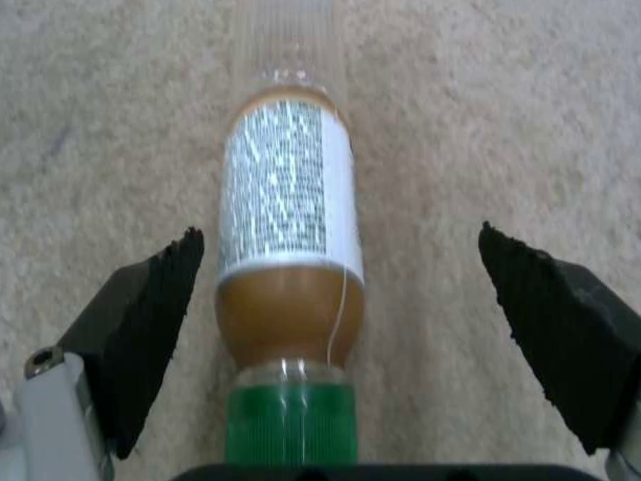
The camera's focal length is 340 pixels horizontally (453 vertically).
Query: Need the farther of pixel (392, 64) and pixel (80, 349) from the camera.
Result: pixel (392, 64)
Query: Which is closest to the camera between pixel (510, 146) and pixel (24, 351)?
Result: pixel (24, 351)
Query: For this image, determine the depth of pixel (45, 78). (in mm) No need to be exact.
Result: 178
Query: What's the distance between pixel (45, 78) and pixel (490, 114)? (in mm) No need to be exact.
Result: 229
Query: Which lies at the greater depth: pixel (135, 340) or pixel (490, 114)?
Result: pixel (490, 114)
